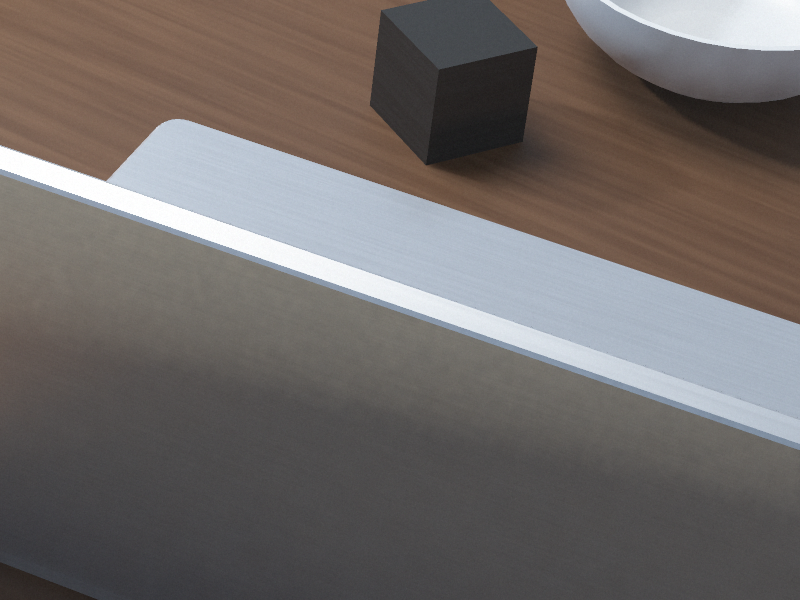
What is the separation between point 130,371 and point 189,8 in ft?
1.409

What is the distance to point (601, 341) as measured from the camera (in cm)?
101.2

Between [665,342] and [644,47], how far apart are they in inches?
5.99

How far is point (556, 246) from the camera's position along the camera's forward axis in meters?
1.053

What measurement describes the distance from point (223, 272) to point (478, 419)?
7.2 centimetres

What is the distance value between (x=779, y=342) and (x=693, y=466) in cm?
34.0

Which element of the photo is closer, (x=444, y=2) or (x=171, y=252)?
(x=171, y=252)

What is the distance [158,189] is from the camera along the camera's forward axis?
3.462ft

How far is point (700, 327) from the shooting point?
1.024 meters

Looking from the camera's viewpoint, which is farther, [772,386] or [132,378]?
[772,386]

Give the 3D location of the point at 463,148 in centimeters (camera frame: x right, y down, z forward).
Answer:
(2.4, -5.8, 111.1)

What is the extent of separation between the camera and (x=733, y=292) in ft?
3.487

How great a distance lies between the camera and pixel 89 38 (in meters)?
1.152

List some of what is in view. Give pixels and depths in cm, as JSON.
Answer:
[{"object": "cube", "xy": [452, 77], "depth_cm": 108.6}]

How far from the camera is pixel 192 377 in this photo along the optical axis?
0.758 meters

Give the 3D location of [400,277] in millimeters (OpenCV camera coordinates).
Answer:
(0, -8, 1029)

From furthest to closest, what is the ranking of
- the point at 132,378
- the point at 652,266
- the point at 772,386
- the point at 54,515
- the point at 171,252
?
the point at 652,266 → the point at 772,386 → the point at 54,515 → the point at 132,378 → the point at 171,252

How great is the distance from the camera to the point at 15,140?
1.091 meters
